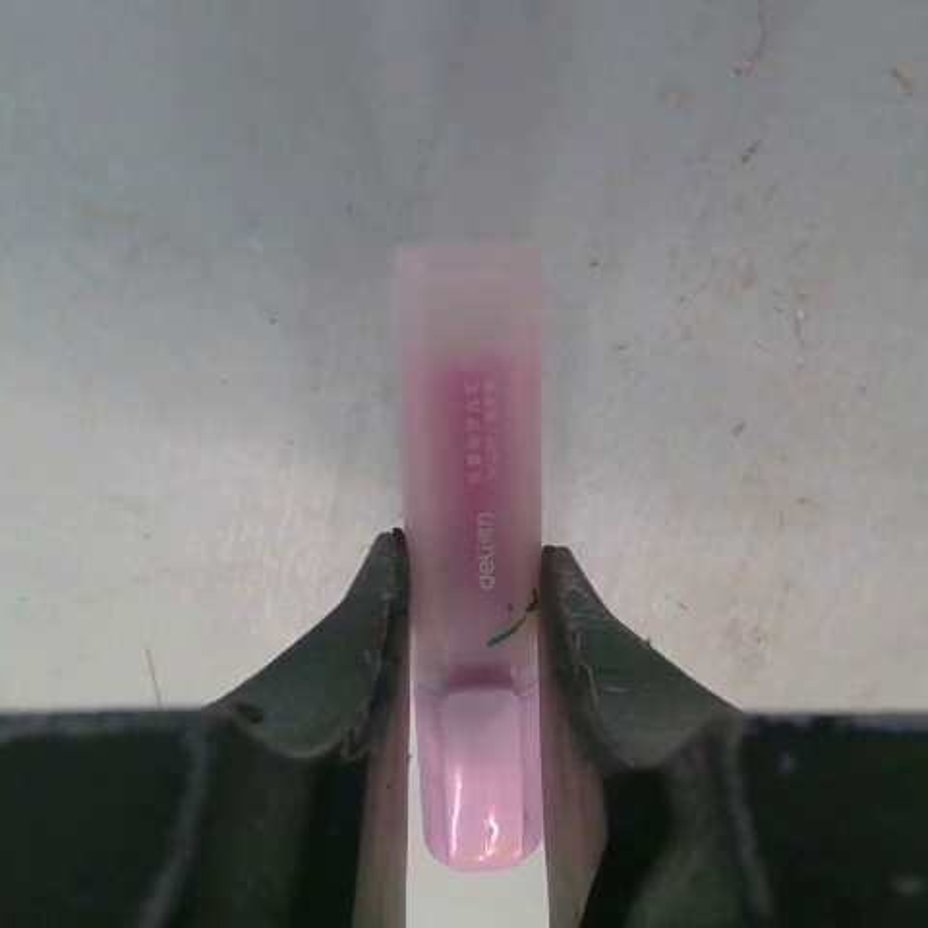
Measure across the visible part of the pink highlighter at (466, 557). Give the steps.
True size ≈ 2.1 cm
Opposite edges: (410, 557), (538, 557)
Apparent size = 538 - 410 = 128 px
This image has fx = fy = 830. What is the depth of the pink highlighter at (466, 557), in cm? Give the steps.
Depth = focal length * true size / apparent size = 830 * 2.1 / 128 = 13.6 cm
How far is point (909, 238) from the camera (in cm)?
19.2
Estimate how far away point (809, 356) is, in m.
0.20
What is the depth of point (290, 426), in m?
0.19
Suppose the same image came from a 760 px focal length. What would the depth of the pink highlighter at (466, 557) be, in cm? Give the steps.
Depth = focal length * true size / apparent size = 760 * 2.1 / 128 = 12.5 cm
